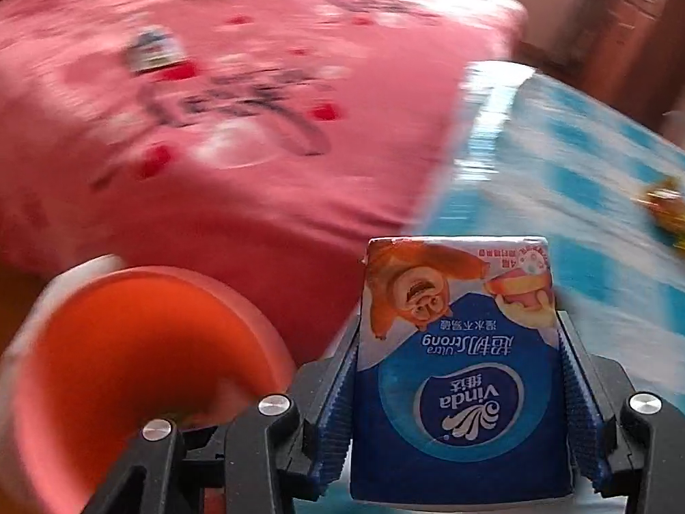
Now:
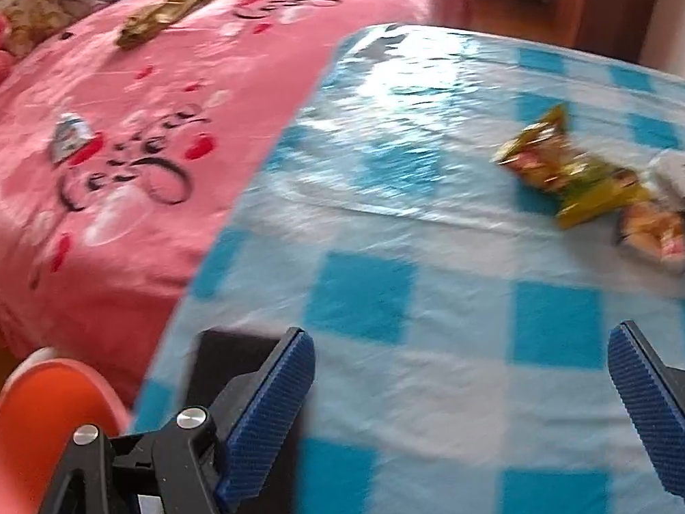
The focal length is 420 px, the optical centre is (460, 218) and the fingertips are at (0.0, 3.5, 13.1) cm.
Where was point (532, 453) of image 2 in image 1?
out of view
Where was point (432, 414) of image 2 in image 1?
[641, 354]
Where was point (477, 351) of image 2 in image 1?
[653, 320]
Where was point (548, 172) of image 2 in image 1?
[670, 218]
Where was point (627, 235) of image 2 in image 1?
out of view
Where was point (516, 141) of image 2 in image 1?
[643, 191]
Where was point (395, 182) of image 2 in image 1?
[576, 196]
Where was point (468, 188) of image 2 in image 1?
[621, 214]
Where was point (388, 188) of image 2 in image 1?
[574, 200]
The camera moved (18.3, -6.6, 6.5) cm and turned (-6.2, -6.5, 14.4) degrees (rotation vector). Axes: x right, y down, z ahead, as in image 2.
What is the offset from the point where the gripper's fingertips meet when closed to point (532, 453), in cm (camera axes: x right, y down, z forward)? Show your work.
Same point in image 1: out of view, so can't triangulate
Depth by eye ≈ 17.7 cm
Right of the camera ≈ 3.5 cm
Down from the camera ≈ 11.3 cm
Offset = (right, down, depth) - fingertips = (3.5, 11.3, 17.7) - (0.0, 3.5, 13.1) = (3.5, 7.8, 4.6) cm
Is that point where the fingertips would close? no
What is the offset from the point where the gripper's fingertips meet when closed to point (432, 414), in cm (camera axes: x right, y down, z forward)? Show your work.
Same point in image 1: (641, 354)
Lens distortion: too large to triangulate
Depth by eye ≈ 18.7 cm
Right of the camera ≈ -1.3 cm
Down from the camera ≈ 9.5 cm
Offset = (right, down, depth) - fingertips = (-1.3, 9.5, 18.7) - (0.0, 3.5, 13.1) = (-1.3, 6.0, 5.6) cm
Is that point where the fingertips would close? no
